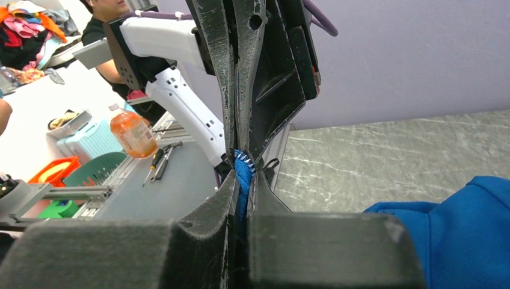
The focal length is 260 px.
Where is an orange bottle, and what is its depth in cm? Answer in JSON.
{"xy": [130, 129], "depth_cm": 82.4}
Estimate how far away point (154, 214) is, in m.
0.646
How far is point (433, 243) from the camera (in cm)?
34.7
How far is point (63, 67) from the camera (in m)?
2.507
